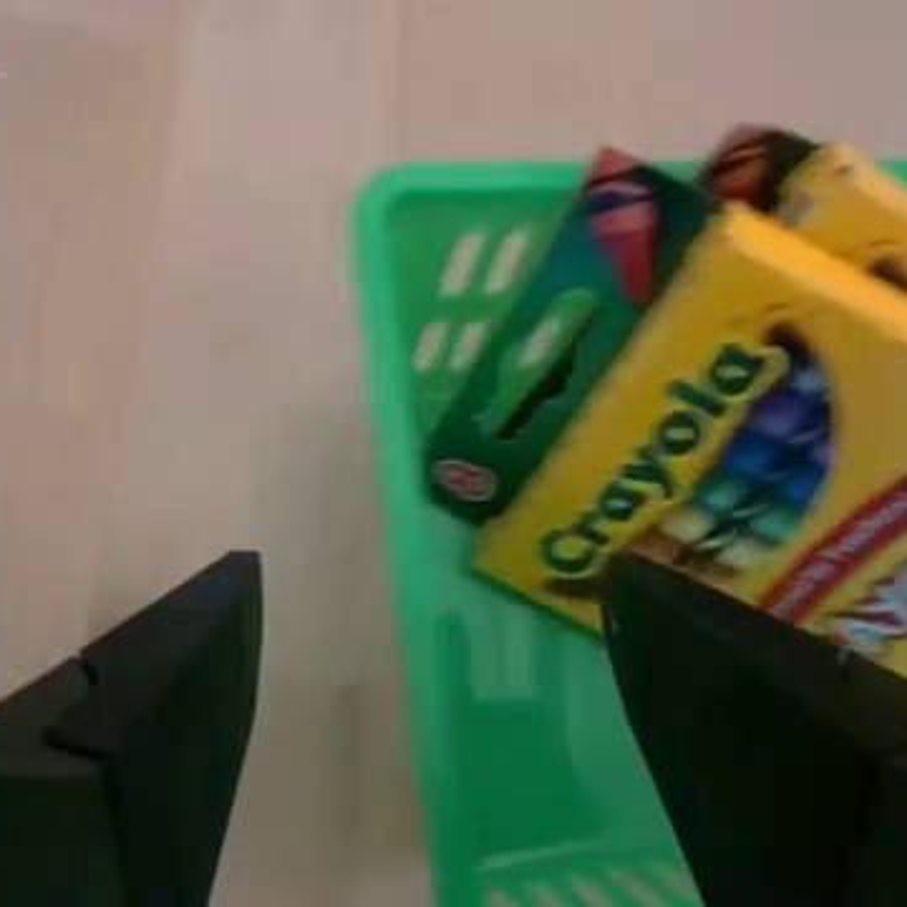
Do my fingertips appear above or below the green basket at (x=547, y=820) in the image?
Above.
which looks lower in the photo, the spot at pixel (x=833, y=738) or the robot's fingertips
The spot at pixel (x=833, y=738).
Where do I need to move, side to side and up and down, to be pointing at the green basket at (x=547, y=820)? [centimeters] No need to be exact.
Right: 2 cm; down: 6 cm.
